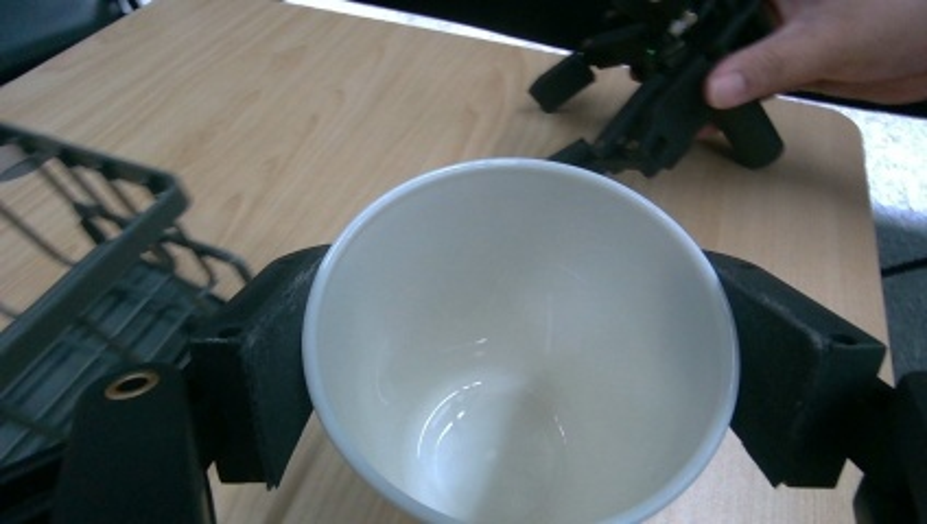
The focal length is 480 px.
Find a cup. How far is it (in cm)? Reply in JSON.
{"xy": [519, 339], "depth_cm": 11.7}
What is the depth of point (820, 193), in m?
0.280
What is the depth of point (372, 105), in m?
0.338
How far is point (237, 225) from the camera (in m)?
0.273
